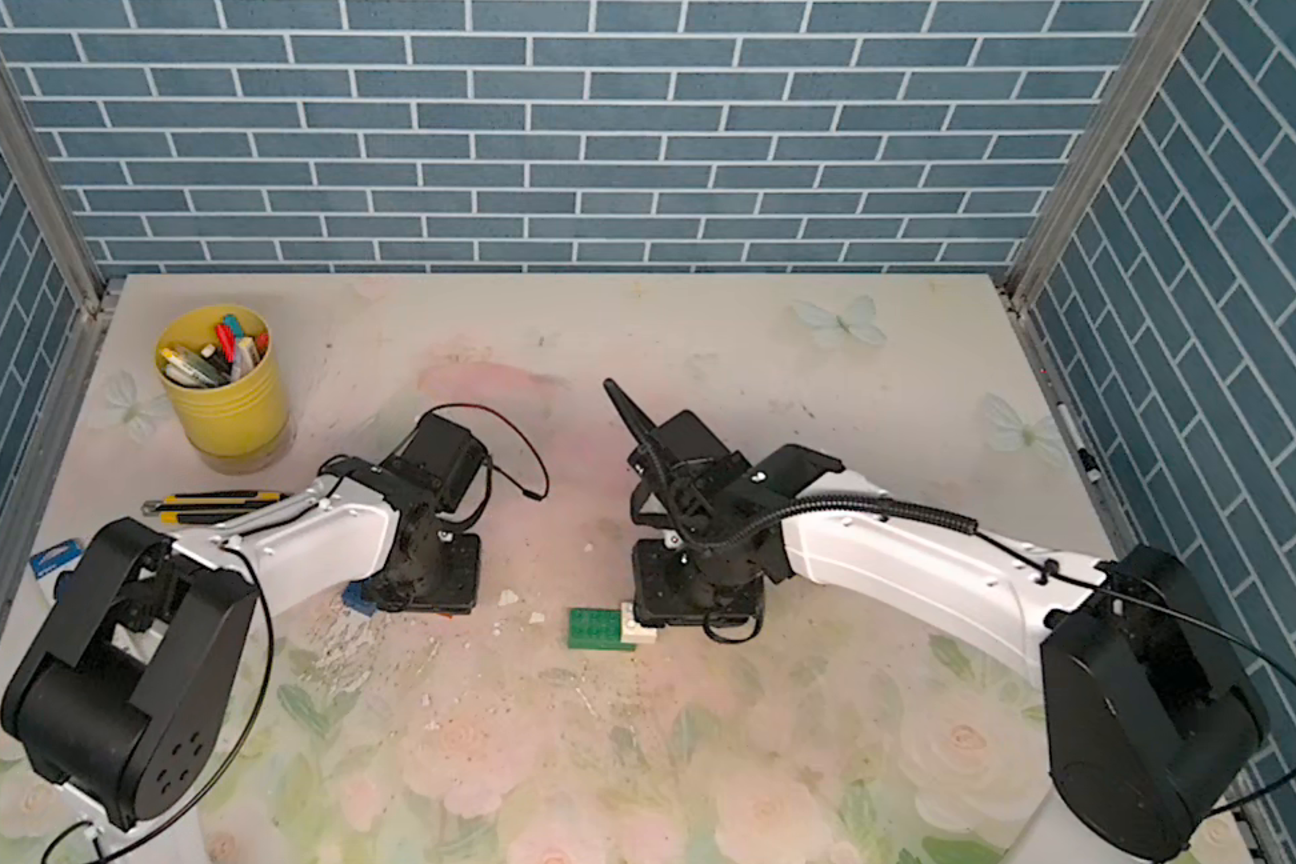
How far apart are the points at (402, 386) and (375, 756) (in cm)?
41.8
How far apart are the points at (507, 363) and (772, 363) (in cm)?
31.9
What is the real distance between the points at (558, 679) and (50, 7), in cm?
82.1
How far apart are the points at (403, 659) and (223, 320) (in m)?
0.388
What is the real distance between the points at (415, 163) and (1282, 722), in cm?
99.5
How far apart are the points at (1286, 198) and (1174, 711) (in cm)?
60.9
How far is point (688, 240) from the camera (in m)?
1.228
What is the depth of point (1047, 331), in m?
1.250
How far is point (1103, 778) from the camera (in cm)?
47.9
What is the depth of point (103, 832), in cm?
53.3
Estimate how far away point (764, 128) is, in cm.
109.2
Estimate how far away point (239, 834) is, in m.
0.826
